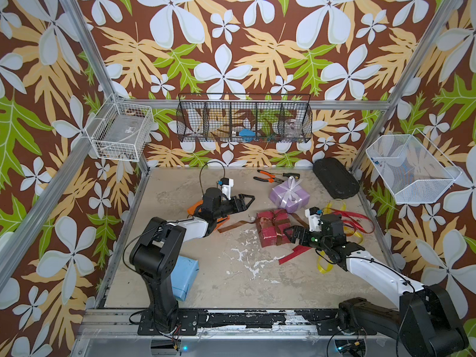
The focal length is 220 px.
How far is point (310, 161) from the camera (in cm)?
124.9
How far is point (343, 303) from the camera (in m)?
0.696
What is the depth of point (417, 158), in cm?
81.8
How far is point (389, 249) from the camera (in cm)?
98.2
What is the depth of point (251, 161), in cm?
124.8
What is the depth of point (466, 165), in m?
0.637
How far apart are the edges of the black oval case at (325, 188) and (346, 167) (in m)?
0.175
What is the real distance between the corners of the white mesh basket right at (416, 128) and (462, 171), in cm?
24.9
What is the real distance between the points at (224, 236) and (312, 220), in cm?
38.6
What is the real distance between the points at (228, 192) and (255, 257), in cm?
29.9
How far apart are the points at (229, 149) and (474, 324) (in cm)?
109.2
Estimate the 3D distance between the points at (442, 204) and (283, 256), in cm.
57.0
